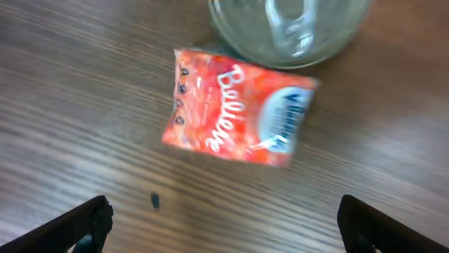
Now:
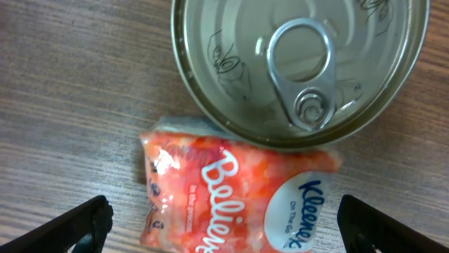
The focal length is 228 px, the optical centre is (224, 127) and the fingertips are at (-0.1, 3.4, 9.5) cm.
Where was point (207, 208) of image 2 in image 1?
[218, 106]
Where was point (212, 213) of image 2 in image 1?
[222, 111]
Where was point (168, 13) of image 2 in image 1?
out of view
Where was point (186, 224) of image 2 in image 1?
[202, 118]
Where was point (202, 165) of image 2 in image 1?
[218, 73]
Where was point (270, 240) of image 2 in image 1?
[260, 137]
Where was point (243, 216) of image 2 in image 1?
[244, 115]
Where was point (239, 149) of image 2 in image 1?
[245, 65]
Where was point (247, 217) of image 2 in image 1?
[246, 116]
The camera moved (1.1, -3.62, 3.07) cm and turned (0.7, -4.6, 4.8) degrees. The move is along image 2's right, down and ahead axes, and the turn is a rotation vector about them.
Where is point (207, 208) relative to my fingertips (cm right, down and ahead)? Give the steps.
Match in image 1: (218, 106)
Lens distortion: small
With the camera's turn undone = (218, 106) rotated by (-0.7, 4.6, -4.8) degrees = (235, 109)
Shift in y = 109 − 208 = -99 px
Pixels from centre = 109 − 127 = -18 px
Depth = (focal length × move down − pixels from centre × move ahead) ÷ shift = (228 × (-3.62) − (-18) × 3.07) ÷ (-99) = (-825.36 − (-55.26)) ÷ (-99) = -770.1 ÷ (-99) = 7.8 cm
Right of the camera = (x − centre x) × depth ÷ focal length = (207 − 224) × 7.8 ÷ 228 = -0.6 cm
Down from the camera = (y − centre y) × depth ÷ focal length = (208 − 127) × 7.8 ÷ 228 = 2.8 cm
From the fingertips = (right, down, depth) − fingertips = (-0.6, 2.8, 7.8) − (-0.1, 3.4, 9.5) = (-0.5, -0.6, -1.7) cm
Would the fingertips close on that exact spot? maybe
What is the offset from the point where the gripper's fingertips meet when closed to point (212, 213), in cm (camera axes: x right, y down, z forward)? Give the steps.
Match in image 1: (222, 111)
Lens distortion: small
With the camera's turn undone = (222, 111) rotated by (-0.7, 4.6, -4.8) degrees = (239, 113)
Shift in y = 113 − 213 = -100 px
Pixels from centre = 113 − 127 = -14 px
Depth = (focal length × move down − pixels from centre × move ahead) ÷ shift = (228 × (-3.62) − (-14) × 3.07) ÷ (-100) = (-825.36 − (-42.98)) ÷ (-100) = -782.38 ÷ (-100) = 7.8 cm
Right of the camera = (x − centre x) × depth ÷ focal length = (212 − 224) × 7.8 ÷ 228 = -0.4 cm
Down from the camera = (y − centre y) × depth ÷ focal length = (213 − 127) × 7.8 ÷ 228 = 2.9 cm
From the fingertips = (right, down, depth) − fingertips = (-0.4, 2.9, 7.8) − (-0.1, 3.4, 9.5) = (-0.3, -0.5, -1.7) cm
Would the fingertips close on that exact spot? maybe
